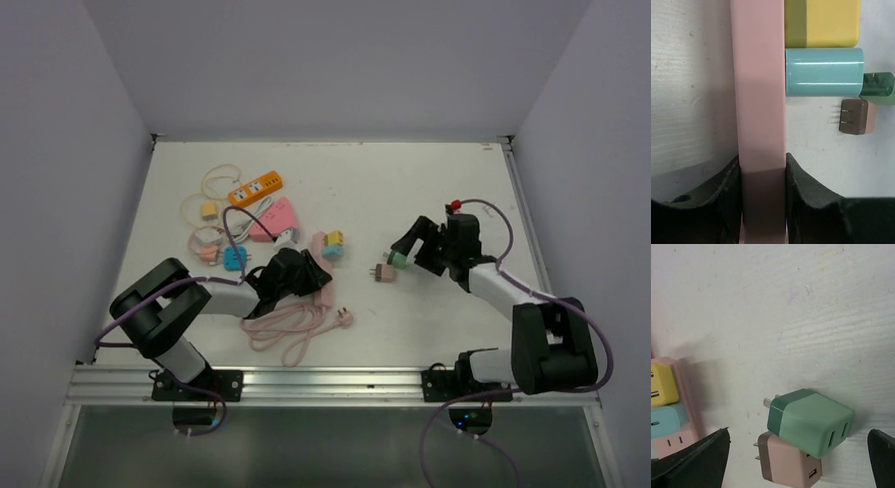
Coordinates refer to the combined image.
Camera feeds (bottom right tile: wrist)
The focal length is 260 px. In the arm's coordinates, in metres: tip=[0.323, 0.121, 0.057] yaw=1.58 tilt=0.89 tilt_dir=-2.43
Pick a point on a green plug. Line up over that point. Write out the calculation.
Green plug: pixel (811, 421)
Where the gripper would land: (809, 431)
Error right in the picture: about 0.001 m
Error up in the picture: about 0.006 m
Picture right, in the arm's axes = (cos(yaw), sin(yaw)) = (cos(1.58), sin(1.58)) = (-0.009, 1.000)
Picture up, in the arm's axes = (-sin(yaw), cos(yaw)) = (-1.000, -0.009)
Move = error right * picture right + error up * picture up = 0.001 * (-0.009, 1.000) + 0.006 * (-1.000, -0.009) = (-0.006, 0.001) m
New position = tip + move = (0.323, 0.121) + (-0.006, 0.001) = (0.317, 0.122) m
Length of the move = sqrt((-0.006)^2 + 0.001^2) = 0.006 m
Lined up to begin with (within 0.02 m)? 0.006 < 0.02, so yes
